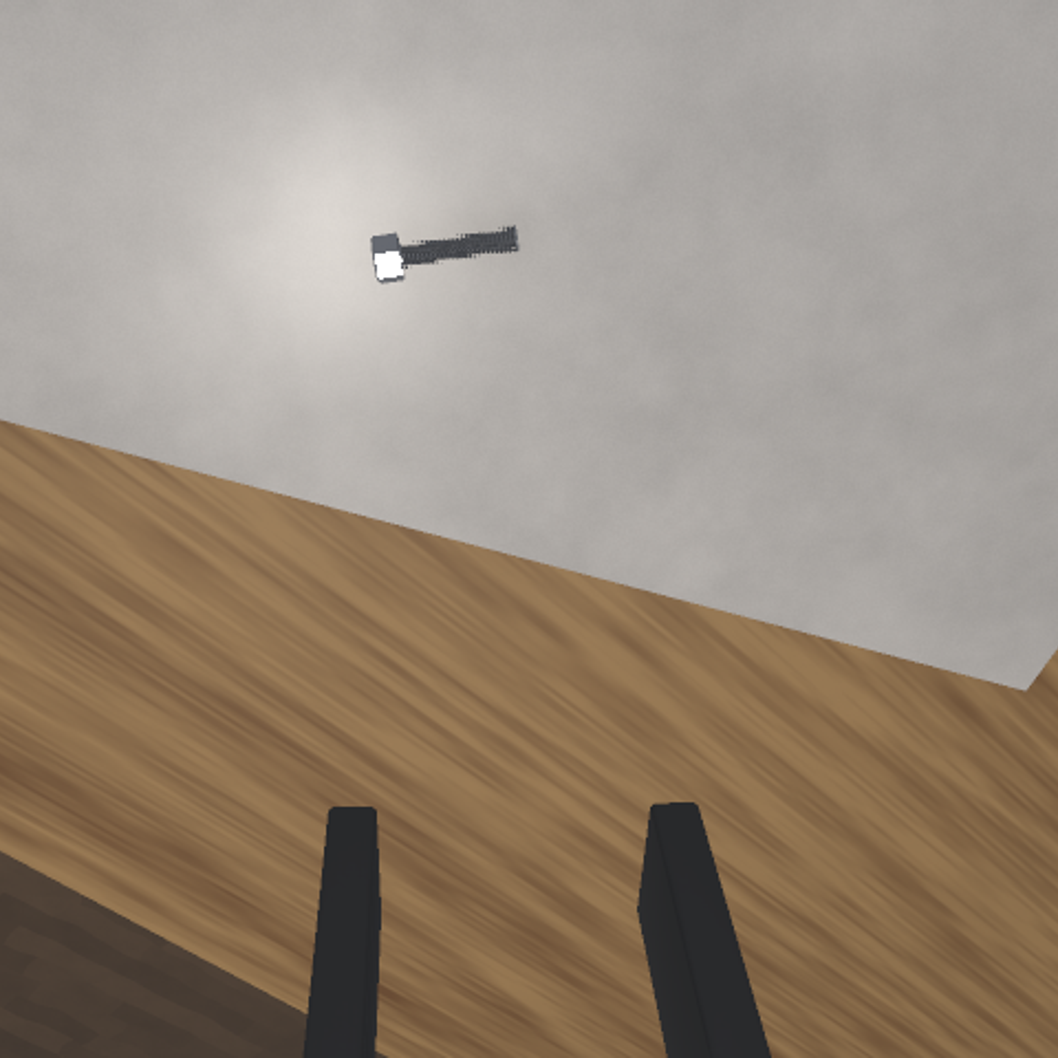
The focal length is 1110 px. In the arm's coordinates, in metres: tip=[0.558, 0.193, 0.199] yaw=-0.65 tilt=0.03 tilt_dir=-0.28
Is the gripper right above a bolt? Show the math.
Bolt: pixel (435, 252)
Where the gripper would land: (443, 293)
Offset right in the picture ≈ -0.002 m
Offset up in the picture ≈ 0.016 m
Picture right, in the arm's axes = (cos(yaw), sin(yaw)) = (cos(-0.65), sin(-0.65)) = (0.796, -0.605)
Picture up, in the arm's axes = (-sin(yaw), cos(yaw)) = (0.605, 0.796)
Move = offset right × picture right + offset up × picture up = -0.002 × (0.796, -0.605) + 0.016 × (0.605, 0.796) = (0.008, 0.014) m
New position = tip + move = (0.558, 0.193) + (0.008, 0.014) = (0.566, 0.207) m
Distance to move = √(0.008² + 0.014²) = 0.016 m
Lined up (within 0.02 m)? 0.016 < 0.02, so yes
